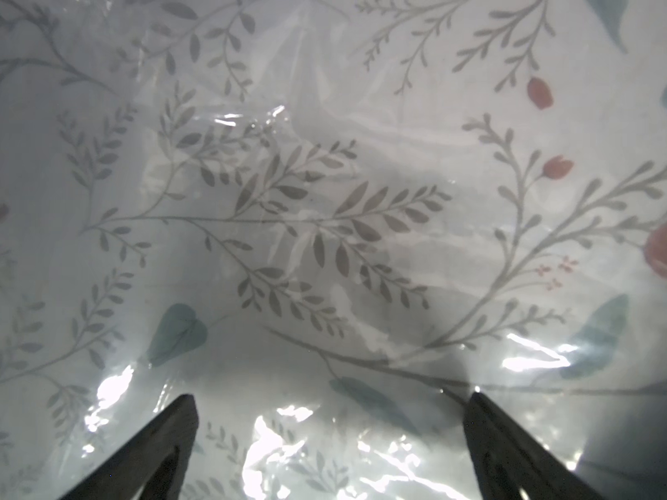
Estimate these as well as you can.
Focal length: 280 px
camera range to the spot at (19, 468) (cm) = 11.8
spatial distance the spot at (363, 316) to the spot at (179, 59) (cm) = 11.3
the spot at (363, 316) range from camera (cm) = 10.1
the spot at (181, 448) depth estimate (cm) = 8.6
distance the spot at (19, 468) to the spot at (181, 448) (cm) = 10.0
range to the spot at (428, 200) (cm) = 9.7
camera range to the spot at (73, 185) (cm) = 11.0
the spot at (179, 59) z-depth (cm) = 10.4
